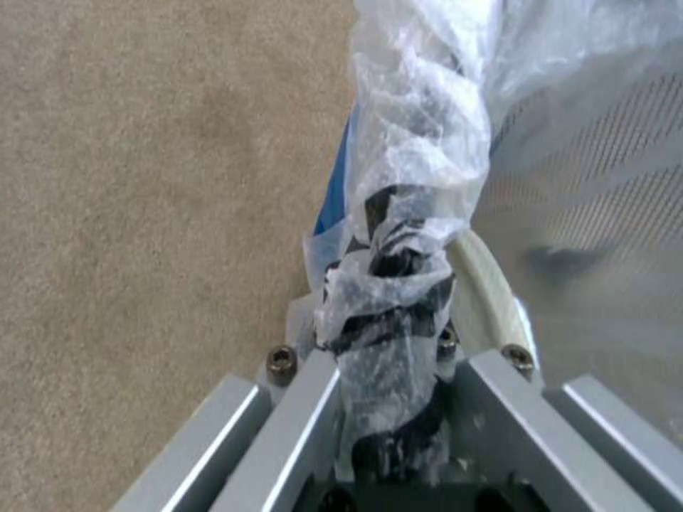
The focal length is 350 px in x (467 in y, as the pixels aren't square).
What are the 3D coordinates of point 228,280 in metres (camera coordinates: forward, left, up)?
(0.355, 0.119, -0.016)

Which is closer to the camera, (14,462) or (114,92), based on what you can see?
(14,462)

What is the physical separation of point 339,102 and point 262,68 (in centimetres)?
10.0

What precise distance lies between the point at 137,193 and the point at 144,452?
0.18m

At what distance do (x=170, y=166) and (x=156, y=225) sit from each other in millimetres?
51

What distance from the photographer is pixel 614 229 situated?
0.659 ft

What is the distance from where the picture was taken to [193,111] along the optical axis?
381mm

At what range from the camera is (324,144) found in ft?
1.40

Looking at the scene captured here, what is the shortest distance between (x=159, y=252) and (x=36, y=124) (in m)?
0.15

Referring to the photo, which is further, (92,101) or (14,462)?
(92,101)

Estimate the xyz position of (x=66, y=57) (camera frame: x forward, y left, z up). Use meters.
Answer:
(0.354, 0.288, 0.157)

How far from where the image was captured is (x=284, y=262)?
378 millimetres

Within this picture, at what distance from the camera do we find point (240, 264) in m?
0.36

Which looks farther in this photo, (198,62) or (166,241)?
(198,62)

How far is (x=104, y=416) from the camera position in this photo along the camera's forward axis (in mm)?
297

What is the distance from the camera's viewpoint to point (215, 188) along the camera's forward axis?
37.0 cm

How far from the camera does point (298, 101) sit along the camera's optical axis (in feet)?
1.40

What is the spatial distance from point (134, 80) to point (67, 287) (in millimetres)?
176

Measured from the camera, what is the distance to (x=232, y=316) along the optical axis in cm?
34.9

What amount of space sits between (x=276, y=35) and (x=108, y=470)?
1.302 feet

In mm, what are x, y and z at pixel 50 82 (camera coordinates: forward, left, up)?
(343, 296, 133)
